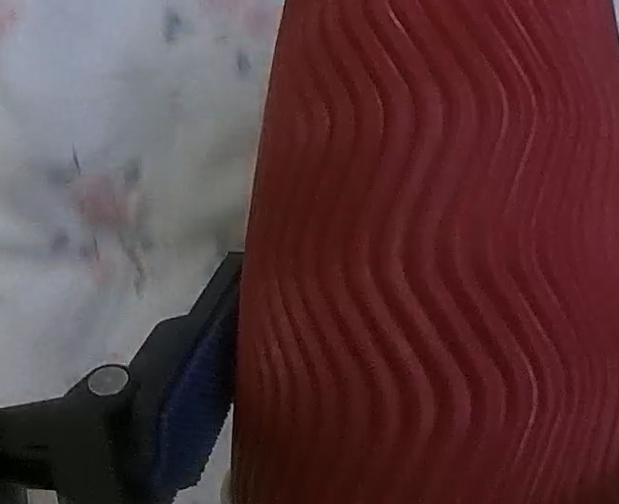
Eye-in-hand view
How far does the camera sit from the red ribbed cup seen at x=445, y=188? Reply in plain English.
The red ribbed cup seen at x=445, y=188 sits 7.2 centimeters from the camera.
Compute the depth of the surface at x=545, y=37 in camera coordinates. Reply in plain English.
From where the picture was taken, the surface at x=545, y=37 is about 7.3 centimeters away.
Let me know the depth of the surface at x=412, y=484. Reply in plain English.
The distance between the lens and the surface at x=412, y=484 is 7.1 centimeters.
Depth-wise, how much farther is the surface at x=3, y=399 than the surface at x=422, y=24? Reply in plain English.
The front-to-back separation from the surface at x=422, y=24 back to the surface at x=3, y=399 is 12.2 centimeters.
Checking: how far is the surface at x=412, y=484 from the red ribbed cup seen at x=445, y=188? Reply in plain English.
The distance from the surface at x=412, y=484 to the red ribbed cup seen at x=445, y=188 is 3.9 centimeters.
